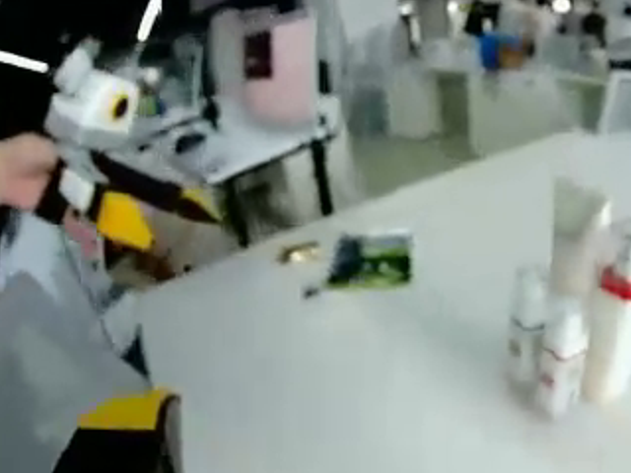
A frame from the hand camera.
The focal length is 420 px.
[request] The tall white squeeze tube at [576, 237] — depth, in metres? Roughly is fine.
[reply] 0.27 metres
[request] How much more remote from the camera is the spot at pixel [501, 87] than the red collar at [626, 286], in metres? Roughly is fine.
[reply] 2.38 metres
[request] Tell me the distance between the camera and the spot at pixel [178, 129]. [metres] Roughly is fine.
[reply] 1.49 metres
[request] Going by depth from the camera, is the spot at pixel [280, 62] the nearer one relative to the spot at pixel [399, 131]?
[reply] Yes
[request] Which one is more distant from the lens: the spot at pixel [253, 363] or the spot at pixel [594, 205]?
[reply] The spot at pixel [253, 363]
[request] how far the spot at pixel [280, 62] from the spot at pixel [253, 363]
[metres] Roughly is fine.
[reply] 0.66 metres
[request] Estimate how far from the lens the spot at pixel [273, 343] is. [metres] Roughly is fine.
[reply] 0.48 metres
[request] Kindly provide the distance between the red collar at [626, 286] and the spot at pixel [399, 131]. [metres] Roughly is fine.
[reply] 3.97 metres
